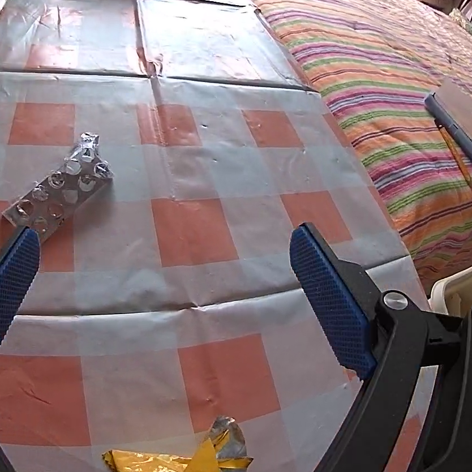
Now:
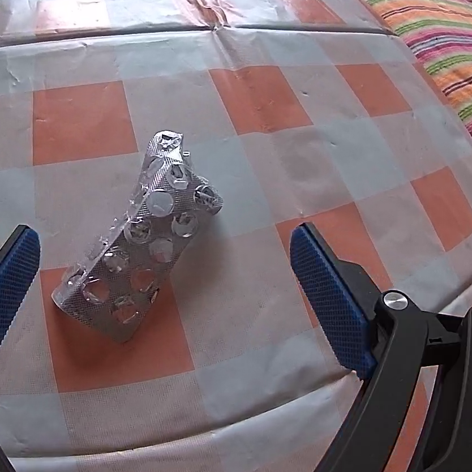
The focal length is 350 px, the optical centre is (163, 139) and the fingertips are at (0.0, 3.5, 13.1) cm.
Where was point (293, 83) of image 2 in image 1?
[197, 118]
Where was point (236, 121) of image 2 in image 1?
[143, 136]
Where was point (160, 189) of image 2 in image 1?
[74, 159]
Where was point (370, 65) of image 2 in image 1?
[275, 112]
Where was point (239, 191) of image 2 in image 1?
[131, 176]
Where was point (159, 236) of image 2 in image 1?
[69, 187]
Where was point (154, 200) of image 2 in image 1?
[68, 164]
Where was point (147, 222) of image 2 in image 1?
[62, 176]
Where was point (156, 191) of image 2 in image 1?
[71, 160]
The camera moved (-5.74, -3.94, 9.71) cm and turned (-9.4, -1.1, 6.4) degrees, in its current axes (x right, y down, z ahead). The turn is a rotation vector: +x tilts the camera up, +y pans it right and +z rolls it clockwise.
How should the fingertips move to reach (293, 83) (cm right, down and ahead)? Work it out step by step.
Same point in image 1: (197, 118)
Lens distortion: too large to triangulate
Depth ≈ 23.2 cm
Right of the camera ≈ 9.2 cm
Down from the camera ≈ -3.9 cm
From the fingertips = (right, down, depth) - fingertips = (9.2, -3.9, 23.2) - (0.0, 3.5, 13.1) = (9.2, -7.4, 10.1) cm
Between the fingers? no
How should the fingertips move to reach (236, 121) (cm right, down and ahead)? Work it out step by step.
Same point in image 1: (143, 136)
Lens distortion: small
Corrected for the turn = (143, 136) rotated by (9.4, 1.1, -6.4) degrees = (146, 80)
Parallax in x = 146 - 236 = -90 px
Pixels from centre = 146 - 163 = -17 px
Depth = (focal length × move right - pixels from centre × move ahead) / parallax = (350 × (-5.74) - (-17) × 9.71) / (-90) = (-2009 - (-165.07)) / (-90) = -1843.93 / (-90) = 20.5 cm
Right of the camera ≈ 4.4 cm
Down from the camera ≈ -1.1 cm
From the fingertips = (right, down, depth) - fingertips = (4.4, -1.1, 20.5) - (0.0, 3.5, 13.1) = (4.4, -4.6, 7.4) cm
Between the fingers? no
